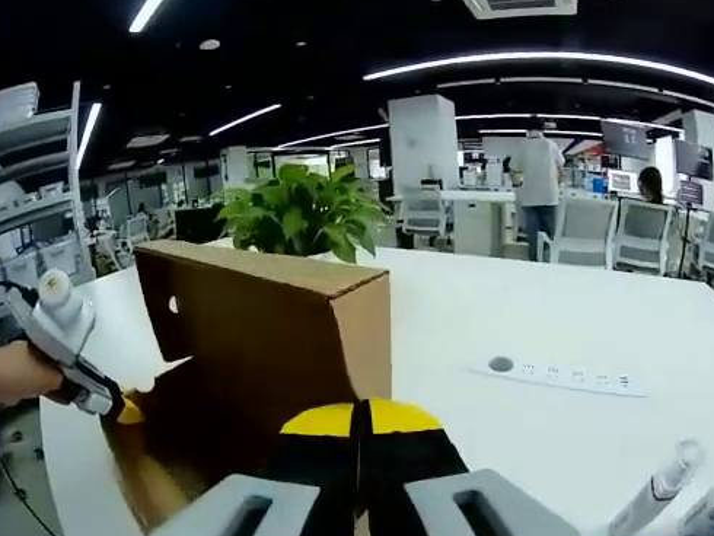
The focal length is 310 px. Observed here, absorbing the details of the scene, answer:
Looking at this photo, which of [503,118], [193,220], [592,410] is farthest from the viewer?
[503,118]

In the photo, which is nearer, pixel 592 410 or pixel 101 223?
pixel 592 410

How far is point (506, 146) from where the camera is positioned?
5.33 metres

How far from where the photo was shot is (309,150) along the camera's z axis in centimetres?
558.6

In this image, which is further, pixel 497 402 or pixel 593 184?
pixel 593 184

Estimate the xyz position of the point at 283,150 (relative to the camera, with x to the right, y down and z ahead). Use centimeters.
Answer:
(-145.9, -231.6, 564.8)

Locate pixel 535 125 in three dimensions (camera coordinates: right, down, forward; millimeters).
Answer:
(1586, -1265, 2187)

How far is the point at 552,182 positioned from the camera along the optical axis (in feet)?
6.94

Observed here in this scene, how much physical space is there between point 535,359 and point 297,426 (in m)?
0.46

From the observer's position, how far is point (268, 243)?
628 millimetres

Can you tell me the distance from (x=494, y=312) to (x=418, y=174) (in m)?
5.12

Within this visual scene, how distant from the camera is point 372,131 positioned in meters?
5.45

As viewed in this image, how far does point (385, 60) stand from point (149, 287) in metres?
4.11

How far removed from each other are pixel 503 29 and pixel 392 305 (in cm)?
338.7

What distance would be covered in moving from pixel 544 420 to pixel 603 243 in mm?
1978

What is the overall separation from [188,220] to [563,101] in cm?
653.2

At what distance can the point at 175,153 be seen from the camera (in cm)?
552.9

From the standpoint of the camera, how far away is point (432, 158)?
5.14 m

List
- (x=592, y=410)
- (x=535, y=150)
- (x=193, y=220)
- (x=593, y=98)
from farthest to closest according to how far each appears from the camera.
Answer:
1. (x=593, y=98)
2. (x=193, y=220)
3. (x=535, y=150)
4. (x=592, y=410)

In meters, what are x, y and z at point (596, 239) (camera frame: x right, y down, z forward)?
(1.633, -0.191, 1.622)

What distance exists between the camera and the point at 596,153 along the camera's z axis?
4657mm

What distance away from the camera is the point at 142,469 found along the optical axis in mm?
238

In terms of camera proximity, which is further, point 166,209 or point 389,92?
point 166,209
